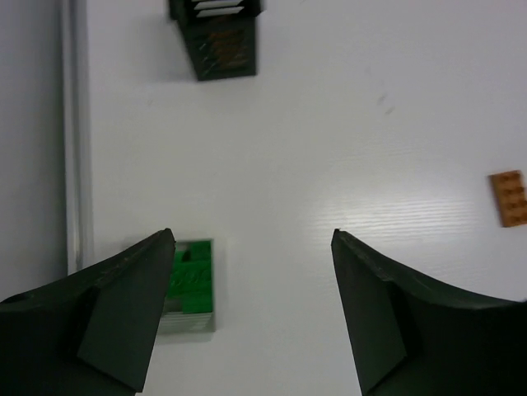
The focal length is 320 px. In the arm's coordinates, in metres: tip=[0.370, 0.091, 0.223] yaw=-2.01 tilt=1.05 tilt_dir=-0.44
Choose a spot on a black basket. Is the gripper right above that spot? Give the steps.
Black basket: at (216, 28)
Spot straight below the gripper: (259, 249)
Error right in the image ≈ -0.036 m
Error up in the image ≈ 0.200 m
Image right, in the arm's axes = (cos(yaw), sin(yaw)) = (cos(-2.01), sin(-2.01)) = (-0.425, -0.905)
Image up, in the arm's axes = (-sin(yaw), cos(yaw)) = (0.905, -0.425)
Move = error right × image right + error up × image up = -0.036 × (-0.425, -0.905) + 0.200 × (0.905, -0.425) = (0.196, -0.052) m
Target = tip + move = (0.370, 0.091) + (0.196, -0.052) = (0.566, 0.039) m
Length of the move = √(0.196² + (-0.052)²) = 0.203 m
Lined up (within 0.02 m)? 0.203 ≥ 0.02, so no
